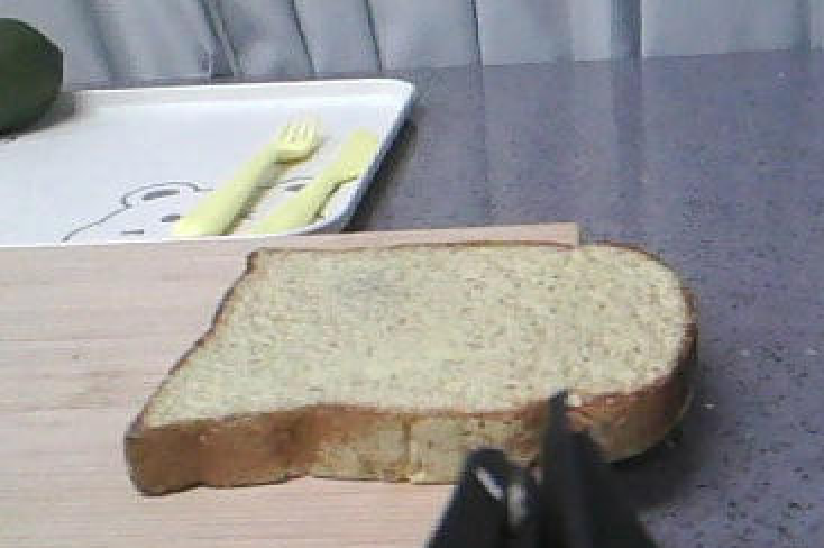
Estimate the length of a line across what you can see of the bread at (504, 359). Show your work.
Physical size ~ 14.0 cm
Opposite edges: (170, 373), (695, 352)
Apparent size = sqrt((695 - 170)**2 + (373 - 352)**2) = 525 px
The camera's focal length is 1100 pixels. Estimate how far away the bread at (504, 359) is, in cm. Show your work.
Depth = focal length * physical size / apparent size = 1100 * 14.0 / 525 = 29.3 cm
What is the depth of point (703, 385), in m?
0.34
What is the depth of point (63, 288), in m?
0.40
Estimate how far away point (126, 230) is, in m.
0.50
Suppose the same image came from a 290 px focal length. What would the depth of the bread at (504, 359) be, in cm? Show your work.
Depth = focal length * physical size / apparent size = 290 * 14.0 / 525 = 7.7 cm
